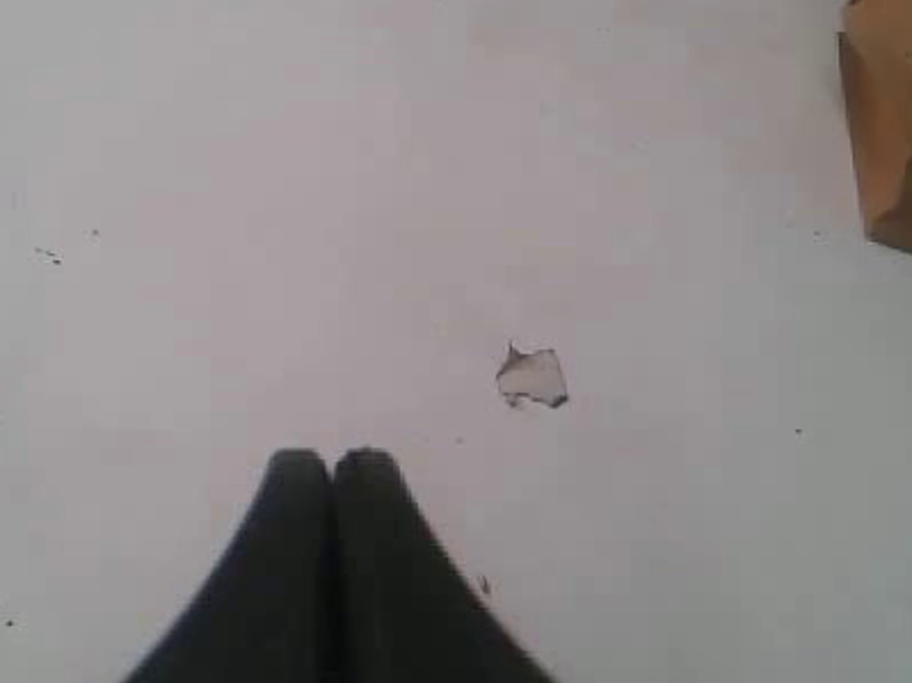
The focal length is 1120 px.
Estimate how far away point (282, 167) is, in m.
0.366
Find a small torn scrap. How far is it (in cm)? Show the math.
Pixel: (531, 375)
Endpoints: (497, 375), (563, 375)
Size in the image = 563 - 497 = 66 px
Physical size ≈ 2.0 cm
Distance = focal length × physical size / size in the image = 1120 × 2.0 / 66 = 33.9 cm
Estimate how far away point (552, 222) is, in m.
0.370
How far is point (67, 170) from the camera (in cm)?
34.8
